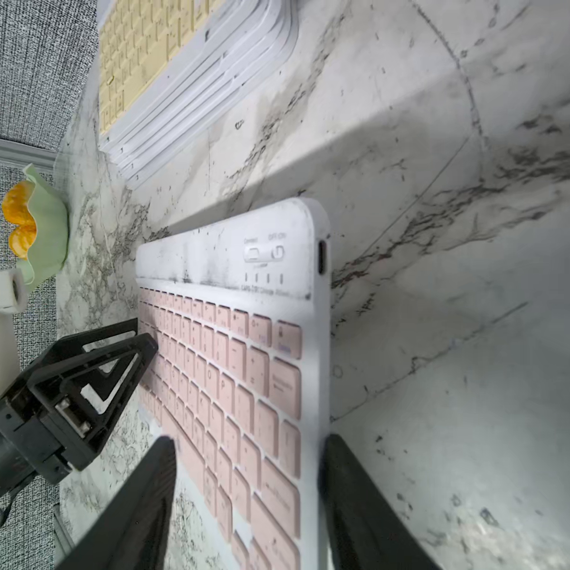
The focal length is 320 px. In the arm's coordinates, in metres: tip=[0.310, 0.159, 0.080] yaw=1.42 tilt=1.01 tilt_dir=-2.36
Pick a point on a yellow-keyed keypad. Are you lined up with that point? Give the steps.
Yellow-keyed keypad: pixel (147, 30)
Going straight down, the gripper lands at: (273, 449)
Error right in the picture ~ -0.144 m
Error up in the picture ~ 0.226 m
Picture right, in the arm's axes = (cos(yaw), sin(yaw)) = (cos(1.42), sin(1.42)) = (0.150, 0.989)
Picture up, in the arm's axes = (-sin(yaw), cos(yaw)) = (-0.989, 0.150)
Move = error right * picture right + error up * picture up = -0.144 * (0.150, 0.989) + 0.226 * (-0.989, 0.150) = (-0.245, -0.109) m
Goal = tip + move = (0.310, 0.159) + (-0.245, -0.109) = (0.065, 0.050) m
Distance to move = sqrt((-0.245)**2 + (-0.109)**2) = 0.268 m
Lined up (within 0.02 m)? 0.268 >= 0.02, so no
